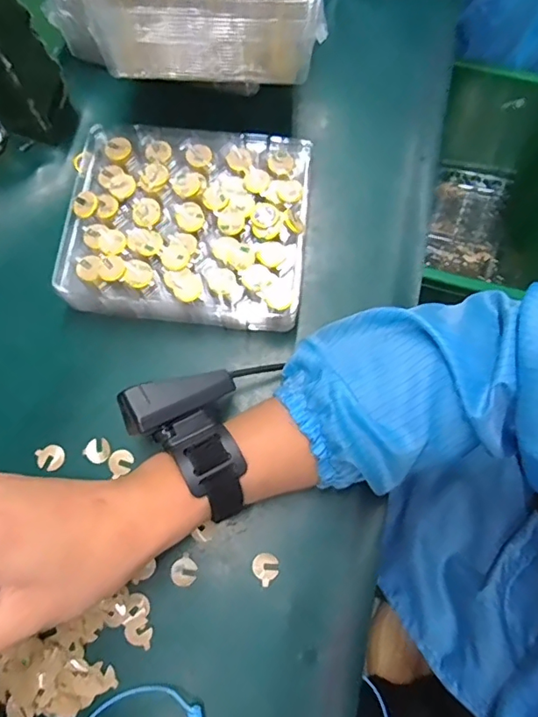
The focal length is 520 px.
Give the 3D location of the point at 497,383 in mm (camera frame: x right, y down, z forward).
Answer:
(136, 15, 308)

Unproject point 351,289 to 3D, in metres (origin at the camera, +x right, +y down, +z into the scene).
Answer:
(0.065, -0.054, 0.407)

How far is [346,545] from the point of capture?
1.170 feet

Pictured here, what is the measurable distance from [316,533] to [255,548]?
43 mm

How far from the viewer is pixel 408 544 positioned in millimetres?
500

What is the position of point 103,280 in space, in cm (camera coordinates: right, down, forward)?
(-11.6, -5.5, 36.4)

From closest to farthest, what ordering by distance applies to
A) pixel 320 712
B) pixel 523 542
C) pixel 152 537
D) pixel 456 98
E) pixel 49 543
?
pixel 49 543
pixel 152 537
pixel 320 712
pixel 523 542
pixel 456 98

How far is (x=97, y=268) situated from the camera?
14.36 inches

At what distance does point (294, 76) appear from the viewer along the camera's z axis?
0.371 m

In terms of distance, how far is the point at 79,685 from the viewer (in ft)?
1.071

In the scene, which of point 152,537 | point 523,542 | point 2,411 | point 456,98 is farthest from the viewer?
point 456,98

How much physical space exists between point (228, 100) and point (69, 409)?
303mm

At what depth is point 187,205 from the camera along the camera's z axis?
0.379m

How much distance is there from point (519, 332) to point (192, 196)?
0.243m

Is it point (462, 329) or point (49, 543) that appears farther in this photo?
point (462, 329)

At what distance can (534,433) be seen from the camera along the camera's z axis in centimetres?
29.5

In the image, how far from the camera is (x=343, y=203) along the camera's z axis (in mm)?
439

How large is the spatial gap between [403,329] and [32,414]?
0.270 m

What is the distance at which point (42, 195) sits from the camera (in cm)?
42.7

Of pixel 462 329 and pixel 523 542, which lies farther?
pixel 523 542

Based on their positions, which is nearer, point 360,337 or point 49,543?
point 49,543

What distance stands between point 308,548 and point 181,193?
271 millimetres

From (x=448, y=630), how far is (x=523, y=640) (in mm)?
69
